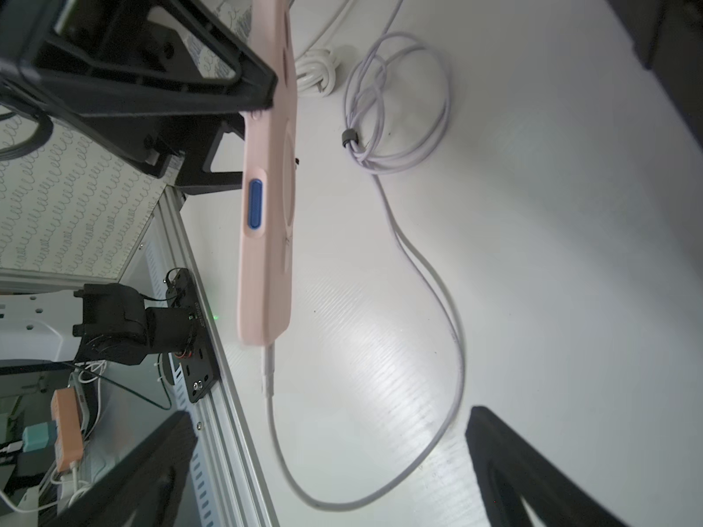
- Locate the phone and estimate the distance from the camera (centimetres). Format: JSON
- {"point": [271, 205], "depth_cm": 12.2}
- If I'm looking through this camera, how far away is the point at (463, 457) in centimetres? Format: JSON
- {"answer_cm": 22.5}
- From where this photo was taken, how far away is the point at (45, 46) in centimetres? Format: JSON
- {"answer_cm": 9.6}
